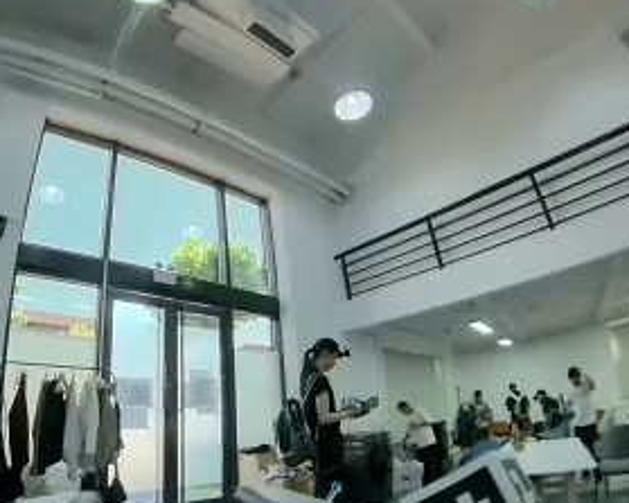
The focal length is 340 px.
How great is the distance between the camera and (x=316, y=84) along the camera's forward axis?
5.53m

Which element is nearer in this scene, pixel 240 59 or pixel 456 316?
pixel 240 59

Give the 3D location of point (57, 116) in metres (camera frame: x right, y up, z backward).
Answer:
(-2.768, 1.776, -3.172)

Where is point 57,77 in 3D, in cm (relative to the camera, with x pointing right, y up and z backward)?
(-253.5, 209.9, -291.3)

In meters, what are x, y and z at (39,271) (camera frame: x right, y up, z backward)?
(-2.512, -0.080, -2.475)

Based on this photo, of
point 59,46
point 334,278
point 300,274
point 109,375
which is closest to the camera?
point 109,375

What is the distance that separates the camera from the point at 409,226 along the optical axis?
5.46 meters

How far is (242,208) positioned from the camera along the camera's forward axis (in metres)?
5.36

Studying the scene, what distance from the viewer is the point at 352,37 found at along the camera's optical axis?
5.04 meters

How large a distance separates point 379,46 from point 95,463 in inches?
250.86

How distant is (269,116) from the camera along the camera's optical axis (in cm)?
579.2

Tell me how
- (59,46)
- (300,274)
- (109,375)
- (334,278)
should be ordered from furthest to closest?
(334,278) > (300,274) > (59,46) > (109,375)

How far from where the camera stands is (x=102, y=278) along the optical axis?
2991 millimetres

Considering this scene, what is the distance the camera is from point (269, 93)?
5.41 m

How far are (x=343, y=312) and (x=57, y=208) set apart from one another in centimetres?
452.0

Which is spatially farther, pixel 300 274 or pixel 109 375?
pixel 300 274

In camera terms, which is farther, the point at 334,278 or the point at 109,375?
the point at 334,278

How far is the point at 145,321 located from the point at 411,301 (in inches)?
144.73

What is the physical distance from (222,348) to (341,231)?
3.29 meters

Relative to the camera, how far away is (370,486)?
363.2 cm

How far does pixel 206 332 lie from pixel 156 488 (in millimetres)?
1907

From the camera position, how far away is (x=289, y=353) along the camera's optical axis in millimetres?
4697

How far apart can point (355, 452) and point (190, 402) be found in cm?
205.4
